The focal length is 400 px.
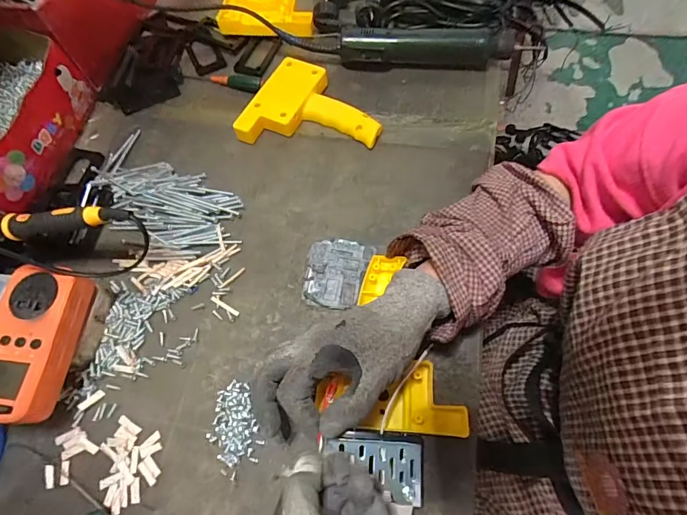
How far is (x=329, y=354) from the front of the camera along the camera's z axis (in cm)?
28.7

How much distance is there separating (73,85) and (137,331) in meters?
0.317

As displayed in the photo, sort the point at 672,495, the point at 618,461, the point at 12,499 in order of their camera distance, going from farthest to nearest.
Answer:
1. the point at 12,499
2. the point at 618,461
3. the point at 672,495

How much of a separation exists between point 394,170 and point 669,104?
0.798ft

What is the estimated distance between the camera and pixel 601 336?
0.276 metres

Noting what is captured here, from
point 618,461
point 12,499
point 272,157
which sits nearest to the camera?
point 618,461

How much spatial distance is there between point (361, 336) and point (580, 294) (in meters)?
0.168

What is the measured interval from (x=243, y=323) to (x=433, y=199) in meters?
0.240

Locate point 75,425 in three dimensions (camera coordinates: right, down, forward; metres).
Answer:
(-0.241, 0.151, 0.364)

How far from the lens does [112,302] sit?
0.403 meters

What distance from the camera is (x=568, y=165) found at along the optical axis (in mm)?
378

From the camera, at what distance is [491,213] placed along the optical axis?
367 millimetres

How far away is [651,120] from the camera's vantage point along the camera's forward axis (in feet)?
1.014

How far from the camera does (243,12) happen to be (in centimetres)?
50.5

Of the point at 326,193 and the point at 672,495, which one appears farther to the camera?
the point at 326,193

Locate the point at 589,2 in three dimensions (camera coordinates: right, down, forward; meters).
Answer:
(0.977, -1.016, 1.608)

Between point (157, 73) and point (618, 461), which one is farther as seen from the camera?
point (157, 73)

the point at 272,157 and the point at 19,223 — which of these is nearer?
the point at 19,223

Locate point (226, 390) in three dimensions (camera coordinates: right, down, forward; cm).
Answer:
(-10.7, 12.2, 37.0)

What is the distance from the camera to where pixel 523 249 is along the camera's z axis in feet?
1.203

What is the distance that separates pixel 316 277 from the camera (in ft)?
1.344

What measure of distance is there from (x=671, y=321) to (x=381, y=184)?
11.21 inches

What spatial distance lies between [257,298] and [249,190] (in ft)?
0.429
